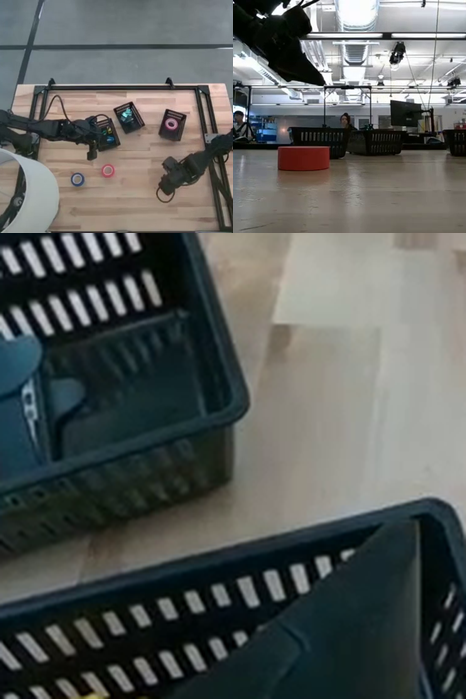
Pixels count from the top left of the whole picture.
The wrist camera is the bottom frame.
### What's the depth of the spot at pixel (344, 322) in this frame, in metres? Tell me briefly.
The spot at pixel (344, 322) has a depth from the camera of 0.31 metres.

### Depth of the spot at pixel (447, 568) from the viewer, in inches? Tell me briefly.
The depth of the spot at pixel (447, 568) is 8 inches.

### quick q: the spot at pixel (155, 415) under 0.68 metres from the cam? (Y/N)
Y

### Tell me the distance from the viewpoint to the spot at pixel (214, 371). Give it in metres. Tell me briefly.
In camera coordinates, the spot at pixel (214, 371) has a depth of 0.27 metres.

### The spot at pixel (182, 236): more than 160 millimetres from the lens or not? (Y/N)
Y

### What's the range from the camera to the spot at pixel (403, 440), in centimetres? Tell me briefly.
The spot at pixel (403, 440) has a depth from the camera of 28 centimetres.

